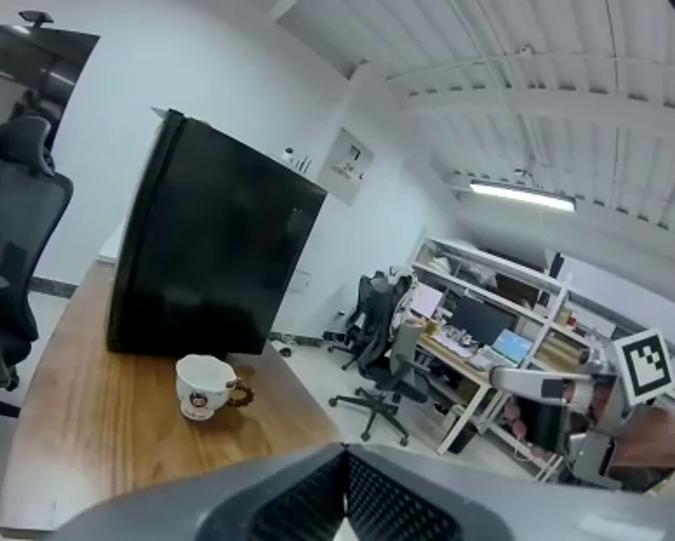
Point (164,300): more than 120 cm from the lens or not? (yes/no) no
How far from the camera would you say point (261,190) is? 54.4 cm
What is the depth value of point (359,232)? 292.2 cm
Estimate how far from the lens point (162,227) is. 44.5 cm
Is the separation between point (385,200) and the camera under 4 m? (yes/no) yes
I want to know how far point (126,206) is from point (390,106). 264.4 cm
